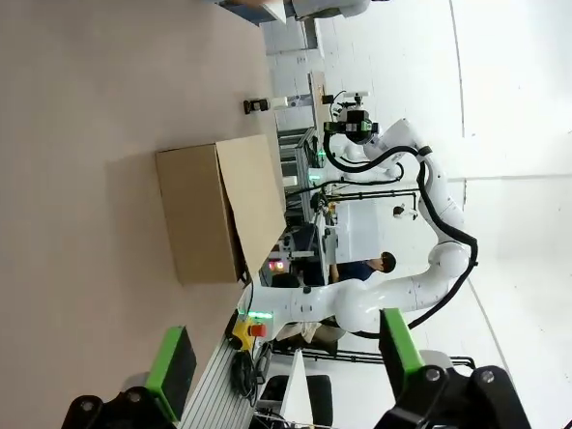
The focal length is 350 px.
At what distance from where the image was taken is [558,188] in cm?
357.8

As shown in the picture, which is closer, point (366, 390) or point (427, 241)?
point (366, 390)

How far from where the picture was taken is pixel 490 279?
3.738 meters

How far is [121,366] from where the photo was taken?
1.034 feet

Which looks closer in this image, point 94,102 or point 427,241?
point 94,102

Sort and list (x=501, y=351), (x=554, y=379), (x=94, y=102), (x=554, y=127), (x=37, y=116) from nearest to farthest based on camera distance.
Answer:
(x=37, y=116) < (x=94, y=102) < (x=554, y=379) < (x=501, y=351) < (x=554, y=127)

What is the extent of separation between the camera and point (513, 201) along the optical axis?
3.803 metres

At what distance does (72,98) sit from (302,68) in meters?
3.726

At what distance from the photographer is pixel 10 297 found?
19.5cm

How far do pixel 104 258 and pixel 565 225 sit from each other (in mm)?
5237

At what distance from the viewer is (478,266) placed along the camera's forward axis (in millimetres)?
4035

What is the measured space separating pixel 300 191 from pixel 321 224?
369 millimetres

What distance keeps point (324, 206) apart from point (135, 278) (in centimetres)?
263.3

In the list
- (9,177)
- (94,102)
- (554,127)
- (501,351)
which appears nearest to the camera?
(9,177)

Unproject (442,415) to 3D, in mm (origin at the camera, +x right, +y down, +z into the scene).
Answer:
(48, 60, 86)

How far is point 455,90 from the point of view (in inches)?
141.42

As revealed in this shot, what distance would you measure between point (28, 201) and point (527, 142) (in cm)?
466.2

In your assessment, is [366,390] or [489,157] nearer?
[366,390]

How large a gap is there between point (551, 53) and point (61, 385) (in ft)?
16.286

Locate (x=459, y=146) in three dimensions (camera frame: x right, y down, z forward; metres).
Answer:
(2.074, -0.825, 3.793)

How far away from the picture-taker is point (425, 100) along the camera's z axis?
3717 millimetres

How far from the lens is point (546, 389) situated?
7.103ft

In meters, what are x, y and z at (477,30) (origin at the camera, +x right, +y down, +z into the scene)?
(2.243, -2.164, 3.268)
